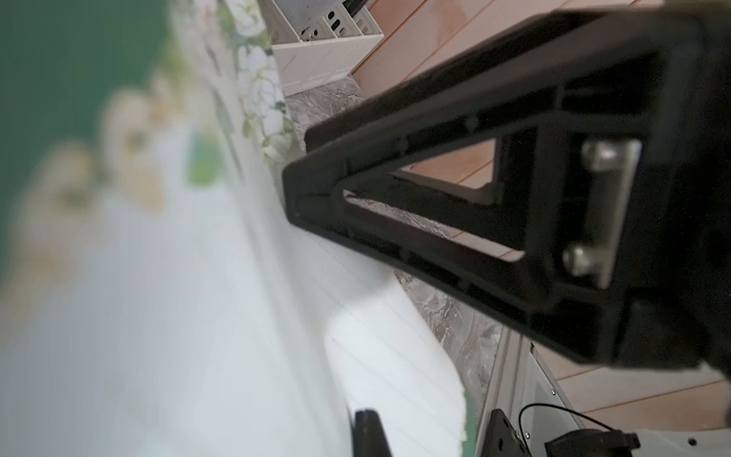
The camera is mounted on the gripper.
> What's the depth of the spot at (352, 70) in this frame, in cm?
62.4 cm
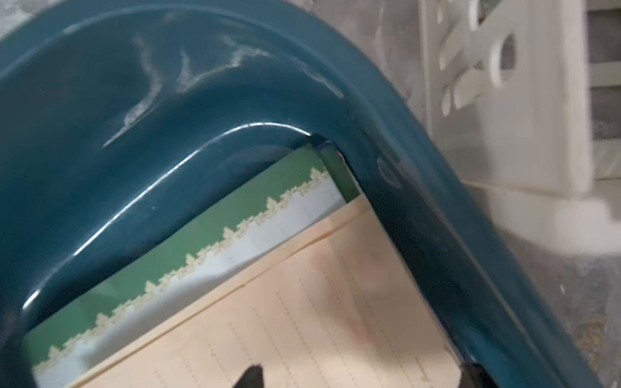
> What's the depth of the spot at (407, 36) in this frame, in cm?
12.6 cm
